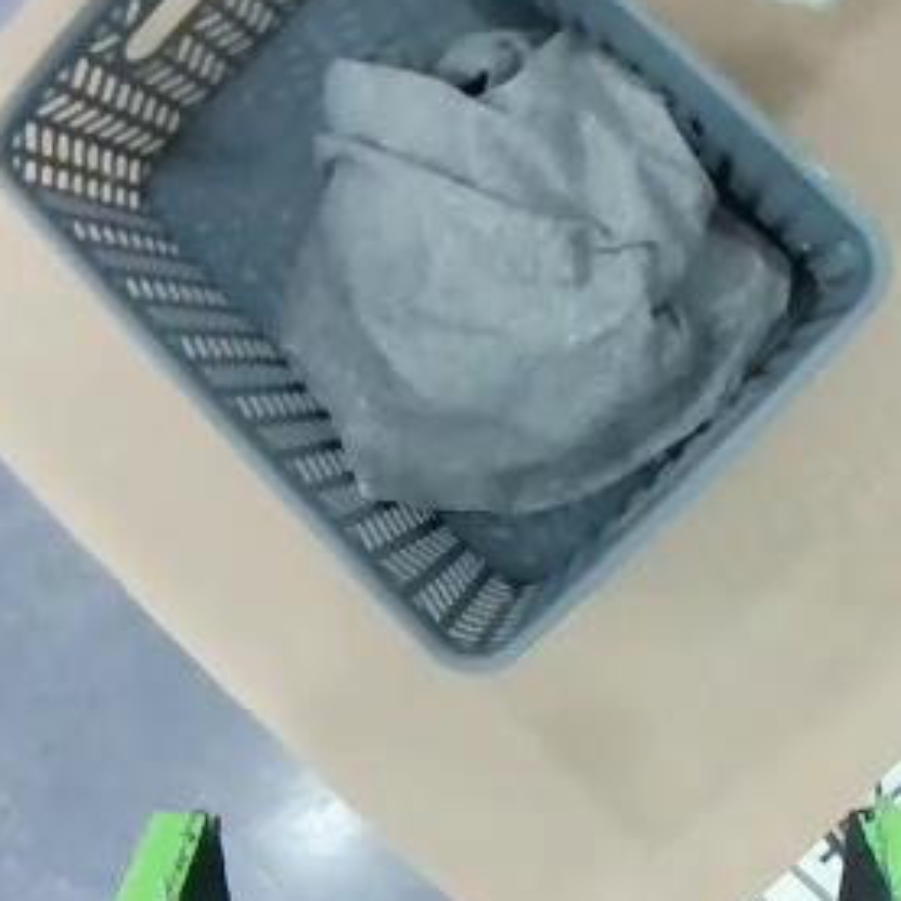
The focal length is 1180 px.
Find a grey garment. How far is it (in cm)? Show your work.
Location: (525, 304)
Opposite edges: (406, 69), (626, 472)
Size in pixels = sqrt((626 - 406)**2 + (472 - 69)**2) = 459 px
Real size ~ 19.4 cm
Distance = focal length * real size / size in pixels = 1180 * 19.4 / 459 = 49.9 cm
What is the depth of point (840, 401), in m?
0.520
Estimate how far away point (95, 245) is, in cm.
46.4
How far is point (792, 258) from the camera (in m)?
0.514
